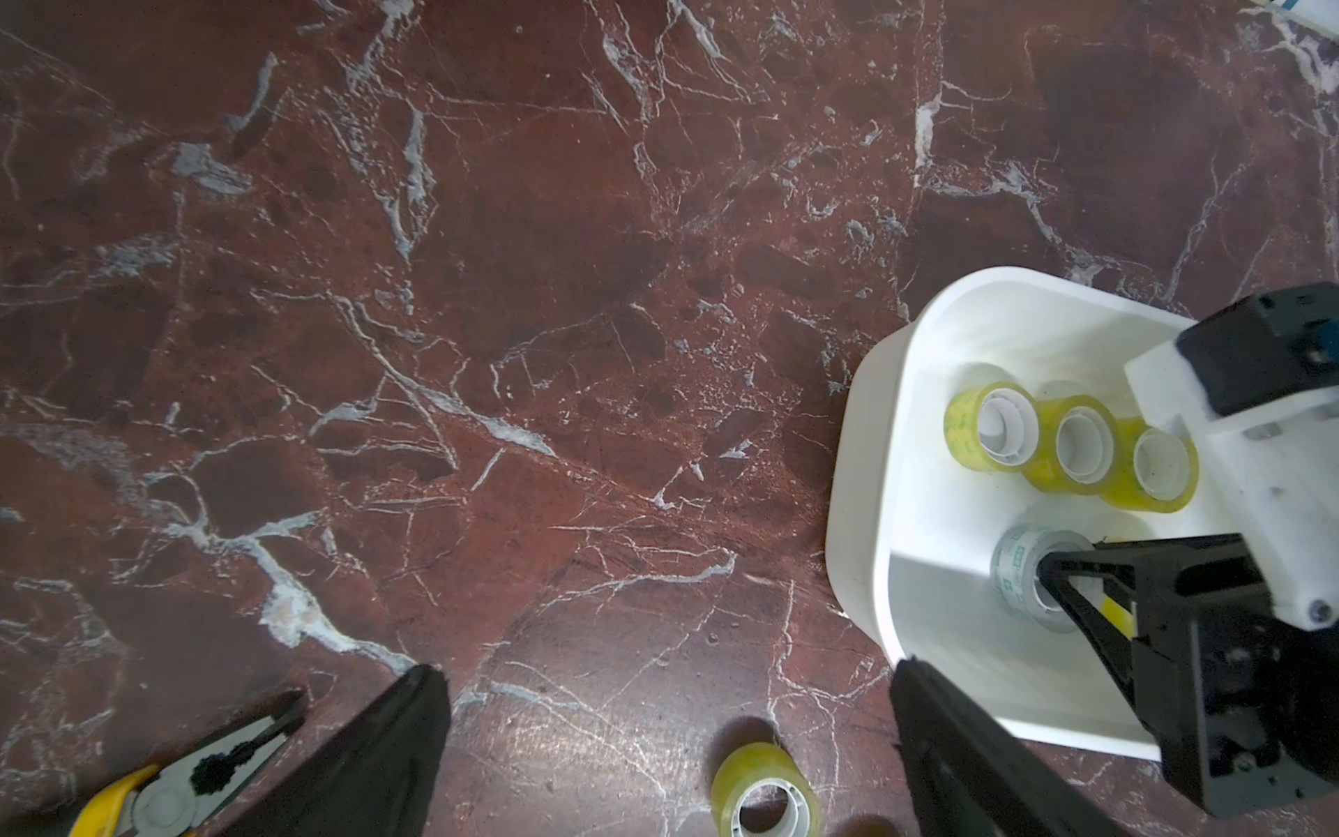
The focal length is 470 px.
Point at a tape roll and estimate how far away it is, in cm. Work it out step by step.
Position in the image: (992, 431)
Endpoints: (943, 426), (1039, 426)
Apparent span = 1039 - 943 = 96 px
True span: about 4.6 cm
Depth = focal length * true span / apparent span = 470 * 4.6 / 96 = 22.5 cm
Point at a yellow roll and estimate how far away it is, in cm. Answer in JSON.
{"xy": [1155, 483], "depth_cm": 24.6}
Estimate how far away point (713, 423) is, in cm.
22.9
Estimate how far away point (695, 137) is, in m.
0.238
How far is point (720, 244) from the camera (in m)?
0.236
